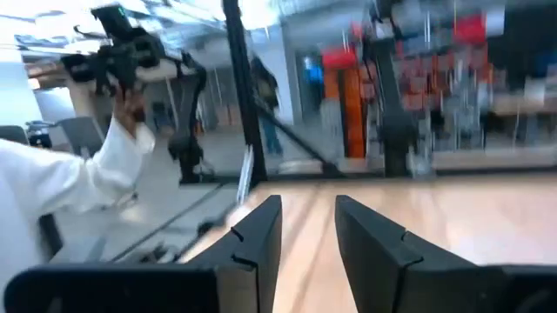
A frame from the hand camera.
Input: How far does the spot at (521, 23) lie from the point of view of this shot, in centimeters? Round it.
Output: 240
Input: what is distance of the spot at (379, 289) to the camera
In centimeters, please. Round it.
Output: 7
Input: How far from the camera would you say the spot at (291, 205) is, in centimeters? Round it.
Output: 62
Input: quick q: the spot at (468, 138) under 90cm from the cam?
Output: No.
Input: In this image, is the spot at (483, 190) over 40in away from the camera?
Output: No.
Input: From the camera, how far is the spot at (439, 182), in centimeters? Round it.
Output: 62
